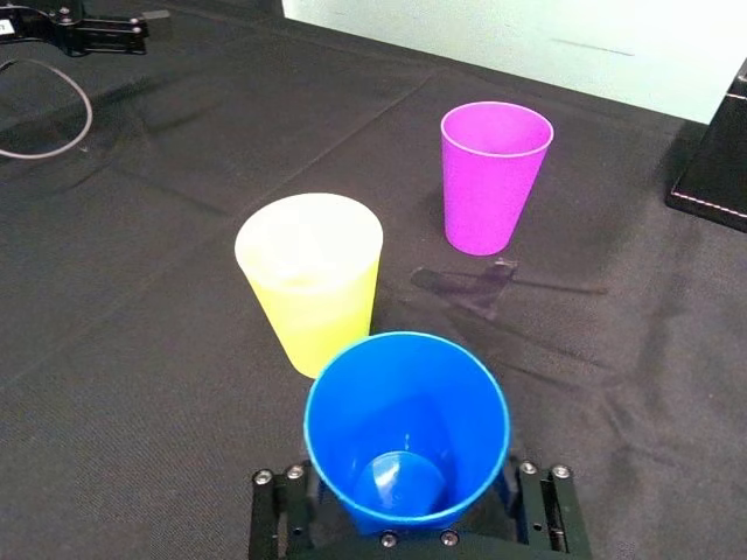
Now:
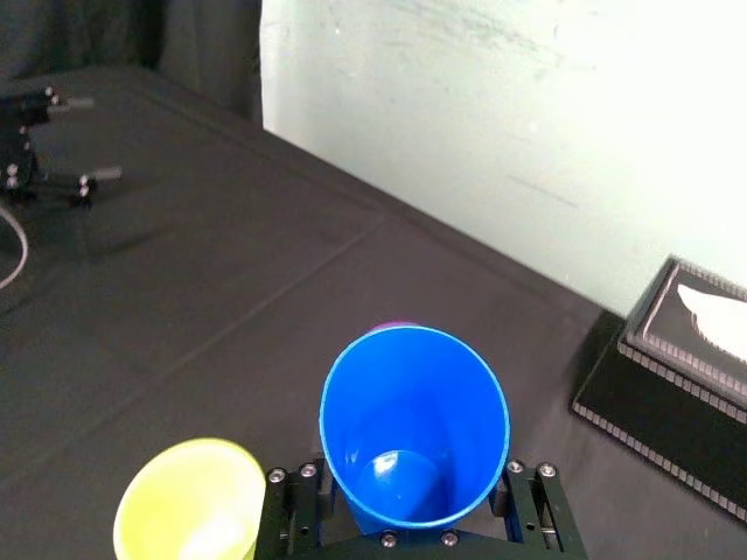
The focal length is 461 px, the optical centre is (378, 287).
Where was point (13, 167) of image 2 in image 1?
[65, 9]
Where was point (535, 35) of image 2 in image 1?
out of view
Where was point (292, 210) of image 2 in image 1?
[338, 77]
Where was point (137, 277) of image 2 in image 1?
[197, 142]
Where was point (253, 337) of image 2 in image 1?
[323, 175]
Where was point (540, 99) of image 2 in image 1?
out of view
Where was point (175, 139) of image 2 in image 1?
[208, 37]
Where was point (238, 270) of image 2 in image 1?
[296, 127]
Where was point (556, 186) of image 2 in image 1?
[609, 35]
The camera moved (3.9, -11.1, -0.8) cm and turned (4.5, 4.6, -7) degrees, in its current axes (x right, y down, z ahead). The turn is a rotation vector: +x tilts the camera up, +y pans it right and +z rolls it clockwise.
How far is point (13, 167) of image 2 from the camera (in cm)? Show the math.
In image 1: (65, 9)
Lens distortion: small
Corrected for the turn = (65, 9) rotated by (-4.5, -4.6, 7) degrees = (60, 5)
Parallax in y = 5 - 167 = -162 px
Pixels from centre = 5 - 287 = -282 px
Depth = (focal length · move down - pixels from centre · move ahead) / parallax = (461 · (-11.1) - (-282) · (-0.8)) / (-162) = (-5117.1 - 225.6) / (-162) = -5342.7 / (-162) = 33.0 cm
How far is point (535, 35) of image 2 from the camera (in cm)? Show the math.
In image 1: out of view, so can't triangulate
Depth ≈ 62.6 cm
